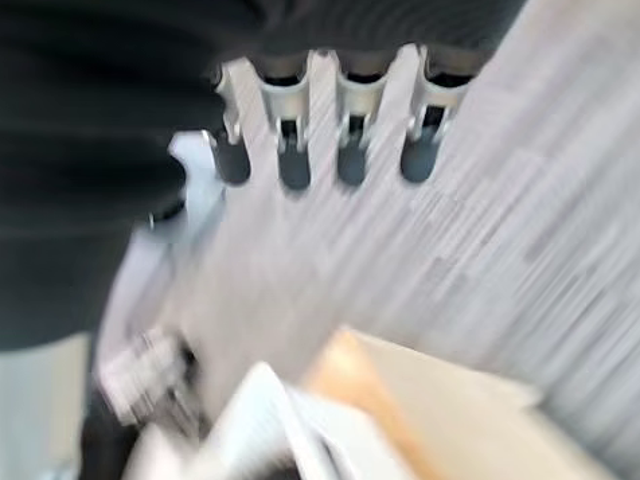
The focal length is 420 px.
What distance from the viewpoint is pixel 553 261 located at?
26.78 inches

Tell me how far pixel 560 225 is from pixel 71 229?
73.9cm

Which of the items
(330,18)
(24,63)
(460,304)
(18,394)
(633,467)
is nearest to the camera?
(24,63)

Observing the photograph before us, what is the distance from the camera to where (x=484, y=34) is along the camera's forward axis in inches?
3.41

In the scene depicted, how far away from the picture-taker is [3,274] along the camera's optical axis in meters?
0.082

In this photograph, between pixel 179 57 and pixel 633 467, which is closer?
pixel 179 57

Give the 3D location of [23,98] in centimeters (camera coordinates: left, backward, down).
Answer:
(3.8, -5.3, -1.8)

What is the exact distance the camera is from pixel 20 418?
0.102 m

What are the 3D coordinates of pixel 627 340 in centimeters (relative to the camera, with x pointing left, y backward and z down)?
(-42.2, -59.8, 13.9)

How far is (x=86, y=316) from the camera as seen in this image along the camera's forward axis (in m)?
0.099

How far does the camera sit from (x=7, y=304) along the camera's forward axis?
8.6cm

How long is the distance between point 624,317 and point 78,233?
710mm

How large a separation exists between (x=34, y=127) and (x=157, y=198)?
3.4 cm

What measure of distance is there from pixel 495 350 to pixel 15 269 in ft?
2.438

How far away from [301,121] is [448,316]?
676 millimetres

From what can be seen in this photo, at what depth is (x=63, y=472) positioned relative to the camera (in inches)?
4.78

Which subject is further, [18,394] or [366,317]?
[366,317]

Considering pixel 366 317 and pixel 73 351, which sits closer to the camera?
pixel 73 351

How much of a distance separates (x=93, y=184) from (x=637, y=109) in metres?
0.782

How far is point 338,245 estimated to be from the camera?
0.954 m

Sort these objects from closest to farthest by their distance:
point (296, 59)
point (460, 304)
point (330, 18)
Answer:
point (330, 18), point (296, 59), point (460, 304)

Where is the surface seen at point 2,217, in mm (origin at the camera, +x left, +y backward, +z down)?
(48, -64, -3)

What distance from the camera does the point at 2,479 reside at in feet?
0.353
